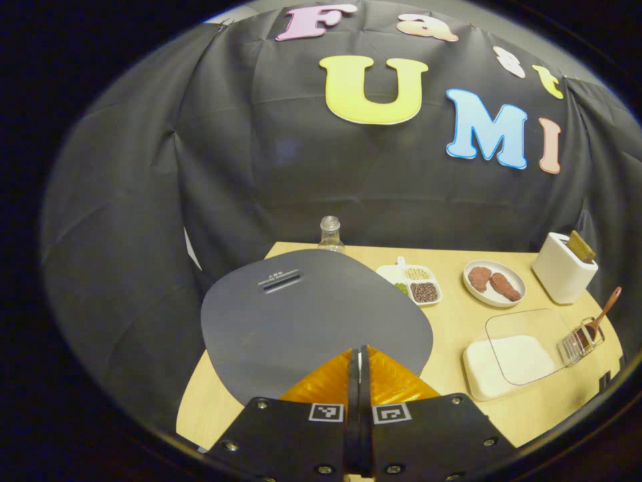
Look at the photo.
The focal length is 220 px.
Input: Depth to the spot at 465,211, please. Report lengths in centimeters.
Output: About 68.3 cm
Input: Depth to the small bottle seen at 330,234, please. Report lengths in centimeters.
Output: About 49.5 cm
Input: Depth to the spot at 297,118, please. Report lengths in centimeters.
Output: About 58.1 cm
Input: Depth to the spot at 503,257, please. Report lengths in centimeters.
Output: About 65.5 cm
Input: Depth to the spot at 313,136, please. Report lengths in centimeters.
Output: About 61.1 cm
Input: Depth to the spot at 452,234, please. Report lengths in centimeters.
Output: About 74.5 cm
